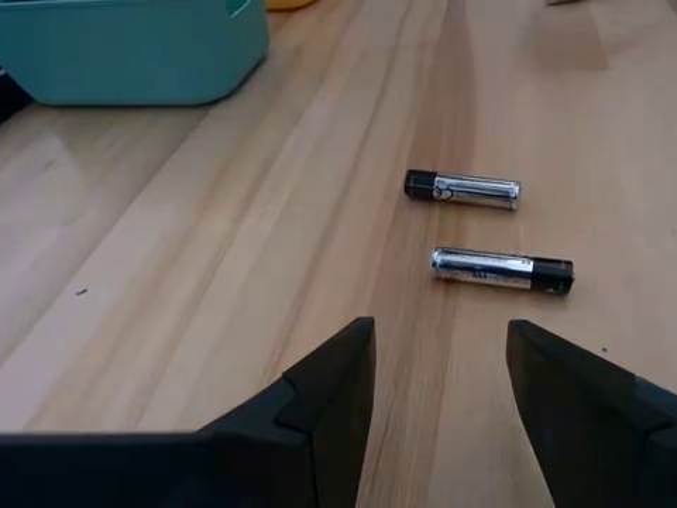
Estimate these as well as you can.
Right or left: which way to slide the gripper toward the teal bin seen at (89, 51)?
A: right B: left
B
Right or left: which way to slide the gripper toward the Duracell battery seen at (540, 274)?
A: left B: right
B
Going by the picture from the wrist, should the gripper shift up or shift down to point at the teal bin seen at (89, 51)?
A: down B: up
B
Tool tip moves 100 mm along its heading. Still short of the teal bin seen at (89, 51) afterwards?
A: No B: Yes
B
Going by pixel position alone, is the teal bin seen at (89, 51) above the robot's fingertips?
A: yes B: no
A
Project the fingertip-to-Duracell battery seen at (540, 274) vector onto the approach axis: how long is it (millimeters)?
31 mm
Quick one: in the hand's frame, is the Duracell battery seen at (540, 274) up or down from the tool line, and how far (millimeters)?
Up 4 mm
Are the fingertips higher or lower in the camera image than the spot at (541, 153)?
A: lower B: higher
A
